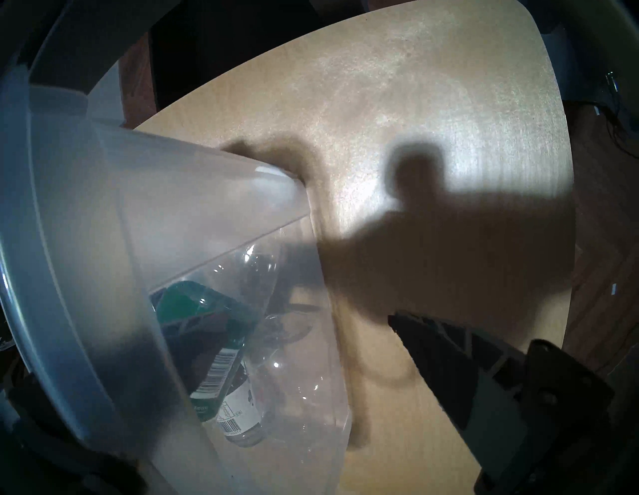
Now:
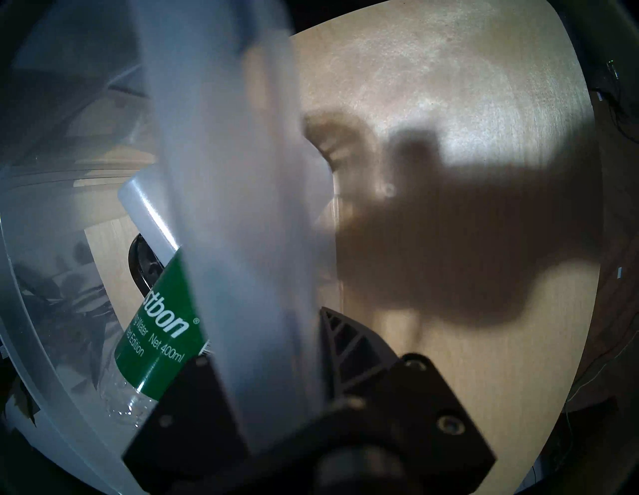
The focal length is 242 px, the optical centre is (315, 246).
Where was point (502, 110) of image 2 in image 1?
[460, 125]
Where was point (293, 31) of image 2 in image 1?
[262, 49]
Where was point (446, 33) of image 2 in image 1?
[405, 48]
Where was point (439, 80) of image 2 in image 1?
[396, 97]
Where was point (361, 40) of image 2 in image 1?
[324, 58]
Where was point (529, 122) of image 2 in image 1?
[489, 136]
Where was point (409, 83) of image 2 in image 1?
[368, 100]
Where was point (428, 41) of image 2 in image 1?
[387, 58]
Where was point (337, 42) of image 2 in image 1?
[302, 60]
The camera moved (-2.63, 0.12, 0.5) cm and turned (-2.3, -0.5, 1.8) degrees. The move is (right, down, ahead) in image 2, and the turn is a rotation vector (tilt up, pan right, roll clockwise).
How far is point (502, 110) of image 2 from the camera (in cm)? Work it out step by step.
Same point in image 1: (460, 125)
Lens distortion: too large to triangulate
Estimated depth ~ 12.2 cm
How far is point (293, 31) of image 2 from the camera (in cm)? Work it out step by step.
Same point in image 1: (262, 49)
Lens distortion: too large to triangulate
Estimated depth ~ 14.9 cm
